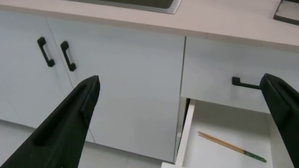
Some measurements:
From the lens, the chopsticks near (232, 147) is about 70.9 cm away.
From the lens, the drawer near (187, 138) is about 59.5 cm away.
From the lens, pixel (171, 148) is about 85.1 cm away.
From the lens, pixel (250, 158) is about 68.3 cm away.
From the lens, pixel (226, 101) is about 61.4 cm away.
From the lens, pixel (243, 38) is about 46.5 cm away.
